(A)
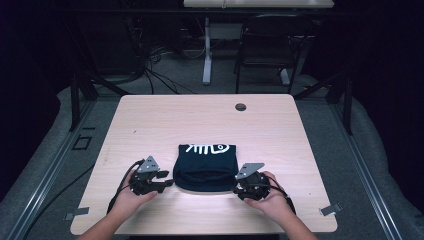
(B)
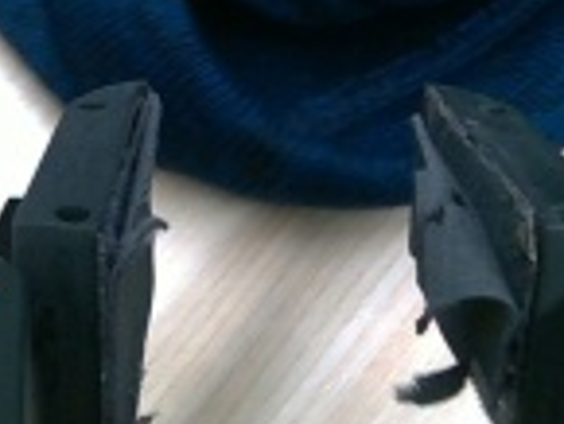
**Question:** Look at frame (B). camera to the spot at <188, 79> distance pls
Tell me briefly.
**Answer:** That's 140 mm.

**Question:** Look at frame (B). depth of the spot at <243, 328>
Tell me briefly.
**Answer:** Roughly 141 mm from the viewpoint.

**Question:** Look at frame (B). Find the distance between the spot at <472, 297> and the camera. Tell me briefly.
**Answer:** Approximately 86 mm.

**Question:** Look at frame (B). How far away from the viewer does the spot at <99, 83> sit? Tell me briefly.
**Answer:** Estimated at 146 mm.

